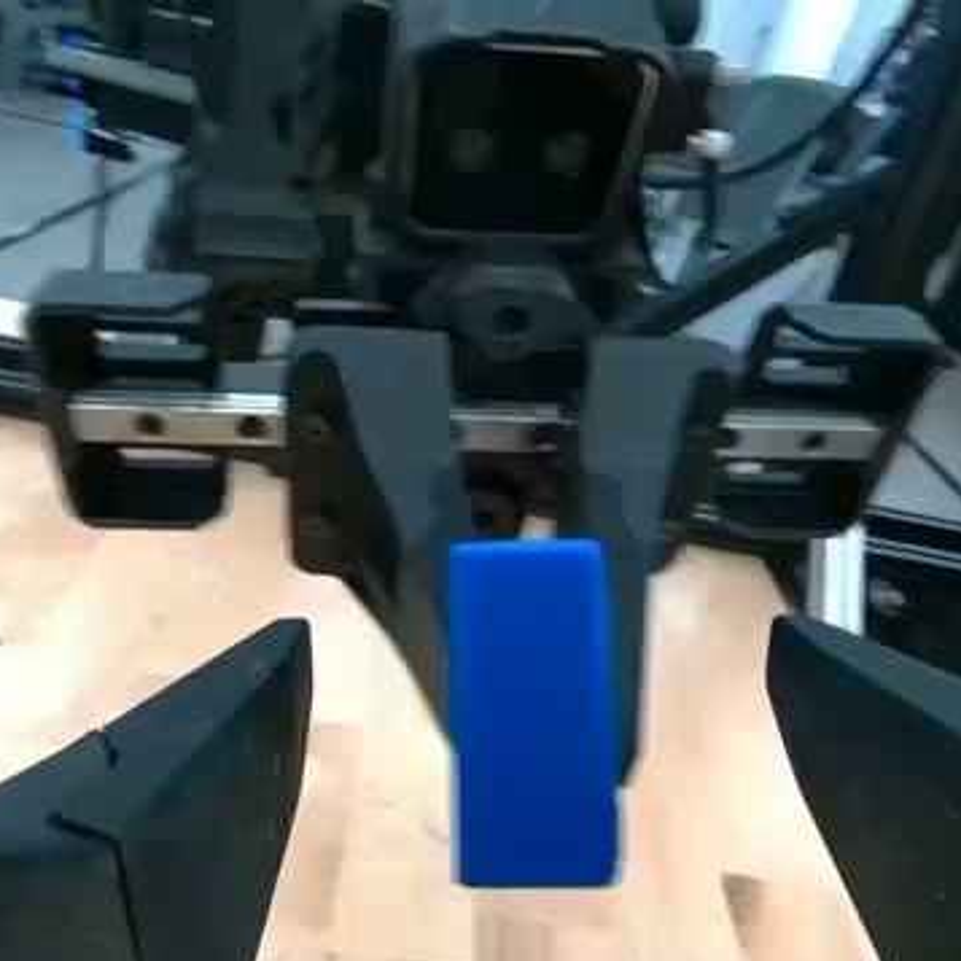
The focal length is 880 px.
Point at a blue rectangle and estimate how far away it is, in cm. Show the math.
Pixel: (531, 615)
Endpoints: (522, 543), (541, 887)
Apparent size = √((541 − 522)² + (887 − 543)²) = 345 px
Actual size ≈ 3.5 cm
Distance from the camera = focal length × actual size / apparent size = 880 × 3.5 / 345 = 8.9 cm
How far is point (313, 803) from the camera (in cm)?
31.6
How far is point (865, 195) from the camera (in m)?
0.448
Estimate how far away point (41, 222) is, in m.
3.612
